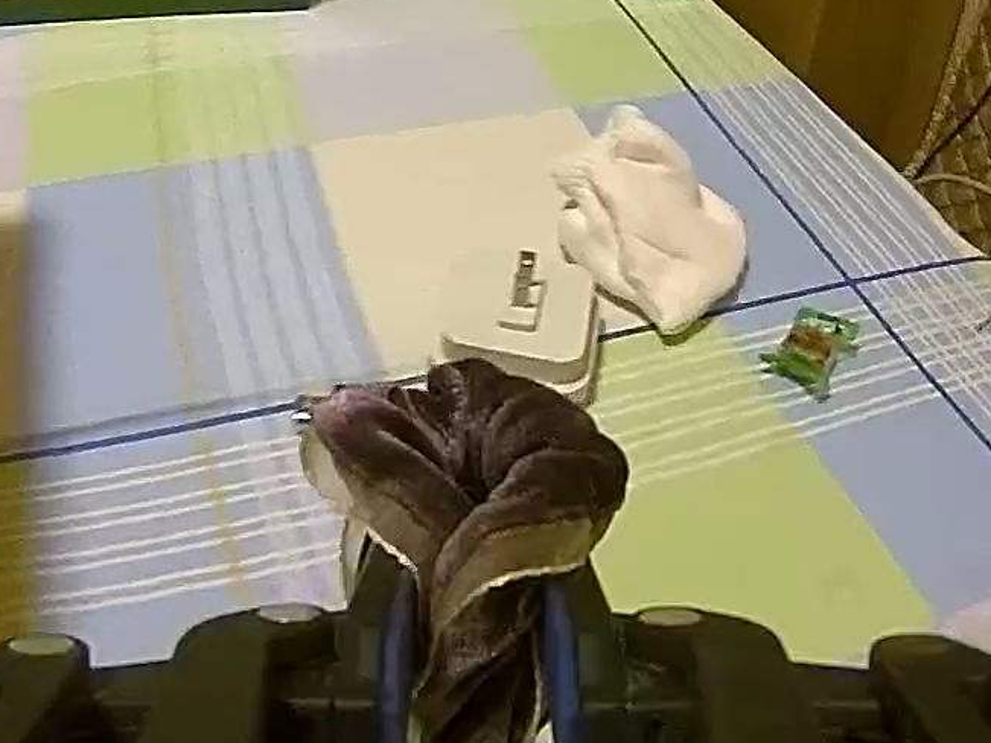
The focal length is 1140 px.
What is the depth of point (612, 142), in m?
0.49
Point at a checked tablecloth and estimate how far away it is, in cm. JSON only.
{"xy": [213, 233], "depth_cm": 51.5}
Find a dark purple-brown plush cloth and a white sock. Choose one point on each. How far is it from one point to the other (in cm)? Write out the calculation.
Dark purple-brown plush cloth: at (480, 500), depth ≈ 14.6 cm
White sock: at (655, 221), depth ≈ 48.4 cm
Gap across the image ≈ 9.2 cm
Depth gap = 48.4 - 14.6 = 33.8 cm
Distance = sqrt(gap across the image^2 + depth gap^2) = sqrt(9.2^2 + 33.8^2) = 35.0 cm
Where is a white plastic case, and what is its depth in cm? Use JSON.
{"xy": [516, 317], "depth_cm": 43.8}
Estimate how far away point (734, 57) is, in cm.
68.3
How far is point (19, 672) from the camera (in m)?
0.09
